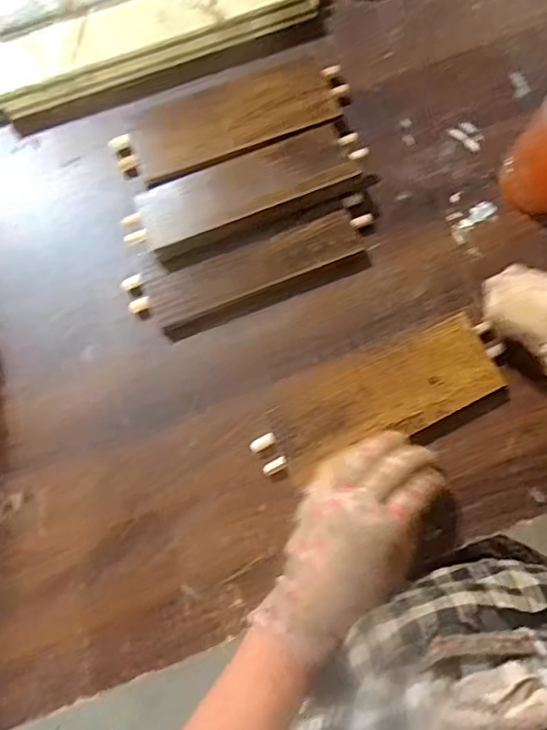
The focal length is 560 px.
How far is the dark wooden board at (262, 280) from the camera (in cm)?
45.9
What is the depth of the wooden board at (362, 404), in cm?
43.5
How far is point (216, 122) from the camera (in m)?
0.477
